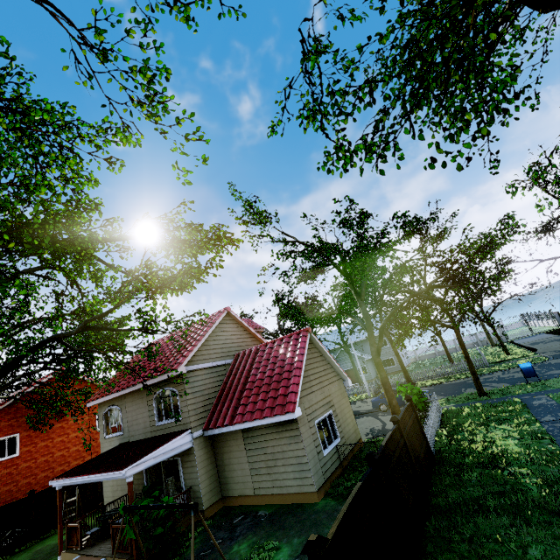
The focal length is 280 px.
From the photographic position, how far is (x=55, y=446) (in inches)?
827

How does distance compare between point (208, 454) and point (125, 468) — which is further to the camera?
point (208, 454)

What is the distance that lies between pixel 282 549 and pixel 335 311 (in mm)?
12373

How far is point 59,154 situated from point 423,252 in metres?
22.5

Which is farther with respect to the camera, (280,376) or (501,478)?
(280,376)

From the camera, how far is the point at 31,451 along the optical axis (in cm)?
1984

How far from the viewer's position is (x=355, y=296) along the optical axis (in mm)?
15984

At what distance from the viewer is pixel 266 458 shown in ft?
39.0

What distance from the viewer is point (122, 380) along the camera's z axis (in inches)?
659

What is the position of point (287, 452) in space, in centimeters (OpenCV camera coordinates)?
(30, 705, 1143)

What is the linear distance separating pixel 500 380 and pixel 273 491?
66.4ft

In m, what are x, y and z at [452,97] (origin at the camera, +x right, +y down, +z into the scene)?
(2.51, -2.65, 4.06)

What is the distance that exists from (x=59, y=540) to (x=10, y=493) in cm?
1049

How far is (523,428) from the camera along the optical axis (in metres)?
11.9

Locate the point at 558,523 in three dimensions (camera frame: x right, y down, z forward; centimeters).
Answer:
(641, 560, 644)

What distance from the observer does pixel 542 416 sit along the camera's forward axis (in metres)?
12.6

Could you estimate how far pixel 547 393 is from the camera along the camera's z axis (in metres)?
15.7

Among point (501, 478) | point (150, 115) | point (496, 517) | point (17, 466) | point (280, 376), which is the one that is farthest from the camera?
point (17, 466)

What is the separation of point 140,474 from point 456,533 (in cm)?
1420

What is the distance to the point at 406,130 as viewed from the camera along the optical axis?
14.1 ft

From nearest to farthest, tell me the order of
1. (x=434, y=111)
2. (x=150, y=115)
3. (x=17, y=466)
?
(x=434, y=111), (x=150, y=115), (x=17, y=466)

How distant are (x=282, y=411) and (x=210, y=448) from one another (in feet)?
15.7

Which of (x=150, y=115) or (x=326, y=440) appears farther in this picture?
(x=326, y=440)
